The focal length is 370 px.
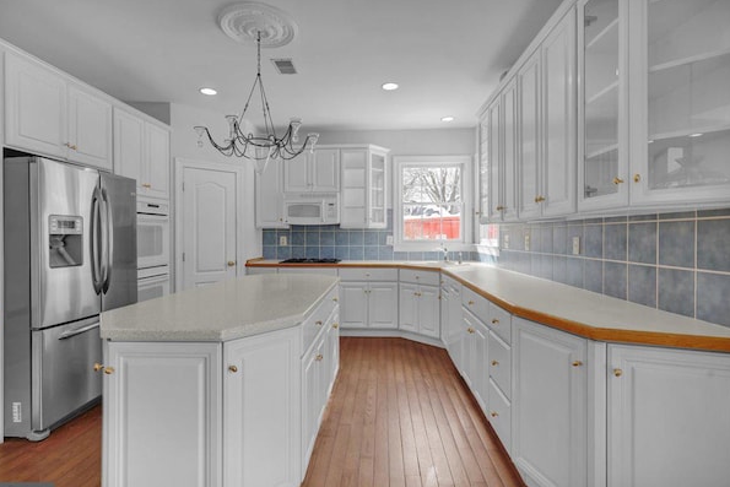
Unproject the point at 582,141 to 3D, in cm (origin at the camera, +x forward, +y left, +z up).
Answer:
(183, -106, 49)

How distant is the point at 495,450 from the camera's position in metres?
2.11

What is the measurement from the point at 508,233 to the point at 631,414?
2468mm

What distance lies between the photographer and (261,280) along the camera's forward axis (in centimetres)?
271

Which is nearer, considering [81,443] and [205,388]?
[205,388]

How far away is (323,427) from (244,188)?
10.4 feet

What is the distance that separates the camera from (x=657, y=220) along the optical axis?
1780mm

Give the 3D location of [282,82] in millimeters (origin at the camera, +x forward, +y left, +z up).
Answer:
(3393, 745, 1452)

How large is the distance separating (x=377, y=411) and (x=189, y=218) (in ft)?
9.40

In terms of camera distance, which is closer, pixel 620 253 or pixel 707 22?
pixel 707 22

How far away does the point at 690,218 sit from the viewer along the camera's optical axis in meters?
1.61

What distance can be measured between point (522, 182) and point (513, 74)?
0.77m

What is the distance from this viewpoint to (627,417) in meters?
1.34

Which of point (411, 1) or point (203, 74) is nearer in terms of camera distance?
point (411, 1)

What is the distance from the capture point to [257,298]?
1.96 metres

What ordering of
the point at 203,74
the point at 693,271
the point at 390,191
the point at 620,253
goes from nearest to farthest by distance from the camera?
the point at 693,271 < the point at 620,253 < the point at 203,74 < the point at 390,191

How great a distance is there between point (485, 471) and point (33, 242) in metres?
2.82

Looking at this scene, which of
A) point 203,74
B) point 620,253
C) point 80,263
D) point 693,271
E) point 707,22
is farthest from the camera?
point 203,74

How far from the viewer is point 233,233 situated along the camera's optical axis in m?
4.44

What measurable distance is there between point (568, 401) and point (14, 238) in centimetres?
301

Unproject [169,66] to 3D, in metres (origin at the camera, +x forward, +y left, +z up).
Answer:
(3.08, 1.61, 1.45)

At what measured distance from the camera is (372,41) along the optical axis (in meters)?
2.69

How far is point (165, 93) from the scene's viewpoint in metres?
3.66
